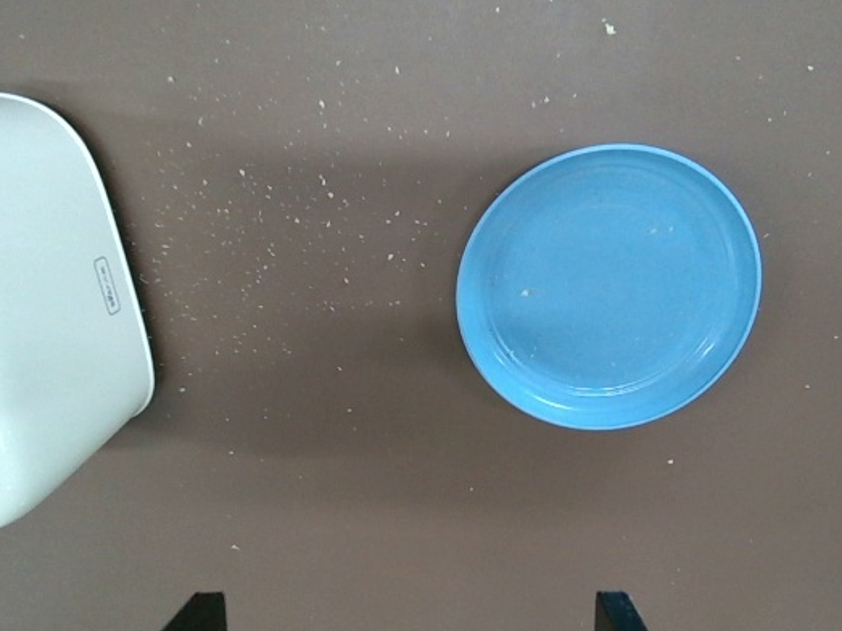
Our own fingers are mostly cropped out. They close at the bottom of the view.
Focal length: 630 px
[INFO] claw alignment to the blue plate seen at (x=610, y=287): right 117 mm / up 95 mm
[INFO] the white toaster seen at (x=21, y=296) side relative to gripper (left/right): left
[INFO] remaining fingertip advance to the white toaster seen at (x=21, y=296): 172 mm
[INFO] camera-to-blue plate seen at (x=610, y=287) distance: 426 mm
